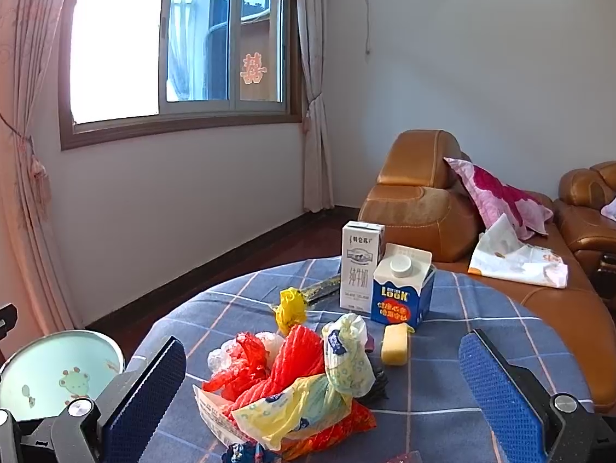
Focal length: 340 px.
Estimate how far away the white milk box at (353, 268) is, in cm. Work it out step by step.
Real size ≈ 4.9 cm
Opposite edges: (341, 268), (375, 269)
Size in pixels = sqrt((375 - 341)^2 + (269 - 268)^2) = 34 px
Depth = focal length * real size / size in pixels = 340 * 4.9 / 34 = 49.0 cm
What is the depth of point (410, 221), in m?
1.23
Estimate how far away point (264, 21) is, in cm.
205.7
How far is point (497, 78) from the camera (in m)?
2.05
